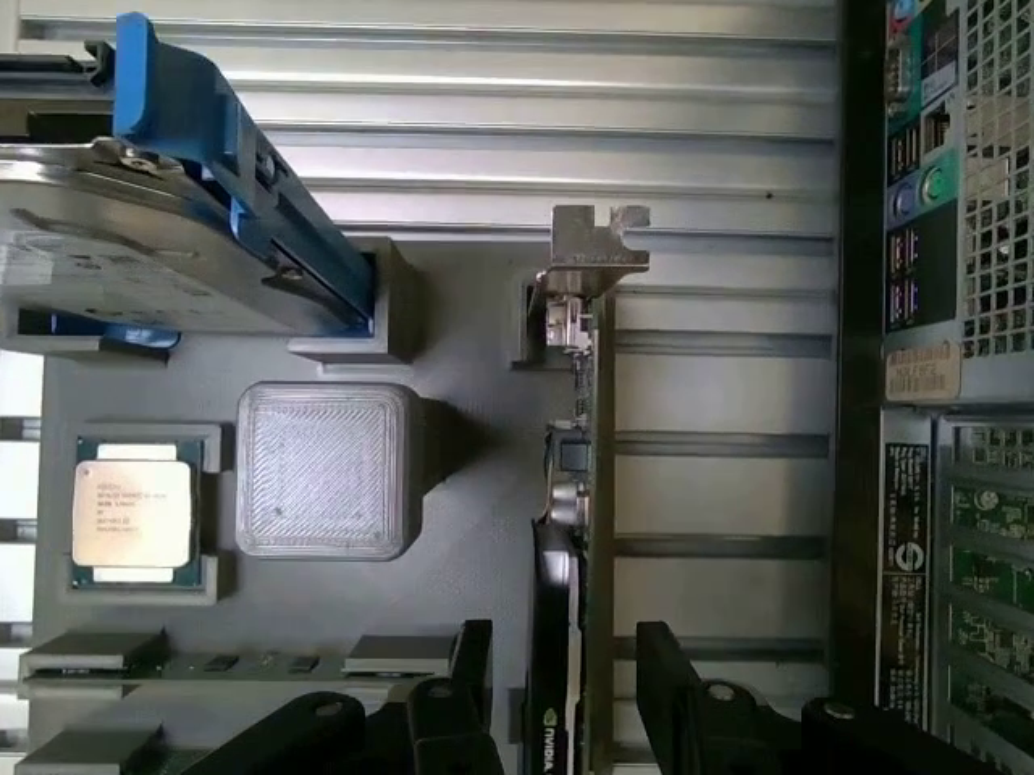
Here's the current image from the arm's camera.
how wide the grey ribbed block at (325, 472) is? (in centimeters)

2.9 cm.

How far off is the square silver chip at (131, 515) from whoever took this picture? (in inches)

8.6 in.

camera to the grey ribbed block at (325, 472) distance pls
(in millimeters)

98 mm.

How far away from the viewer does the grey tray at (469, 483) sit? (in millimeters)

238 mm.

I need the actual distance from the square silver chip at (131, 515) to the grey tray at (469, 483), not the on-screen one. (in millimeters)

118 mm.

